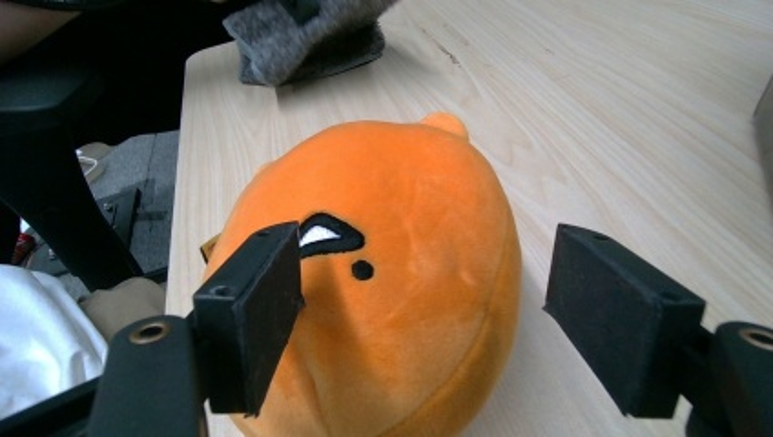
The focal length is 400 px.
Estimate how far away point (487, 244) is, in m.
0.13
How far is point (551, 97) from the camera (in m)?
0.32
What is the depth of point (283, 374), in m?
0.10
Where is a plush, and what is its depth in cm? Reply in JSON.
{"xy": [387, 188], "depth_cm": 12.8}
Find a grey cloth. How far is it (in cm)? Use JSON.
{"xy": [290, 51], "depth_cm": 33.4}
